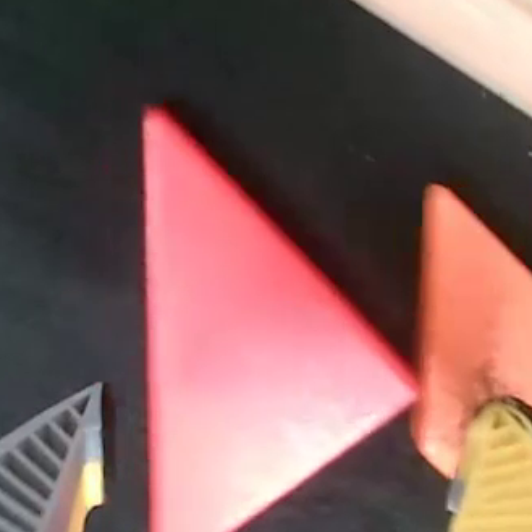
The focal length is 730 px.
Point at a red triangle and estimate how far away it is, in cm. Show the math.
Location: (272, 377)
Edges: (149, 344), (380, 340)
Size in pixels = sqrt((380 - 149)^2 + (344 - 340)^2) = 231 px
Physical size ≈ 4.5 cm
Depth = focal length * physical size / size in pixels = 730 * 4.5 / 231 = 14.2 cm
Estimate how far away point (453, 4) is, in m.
0.132
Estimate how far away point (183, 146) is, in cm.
13.5
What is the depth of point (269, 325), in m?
0.141
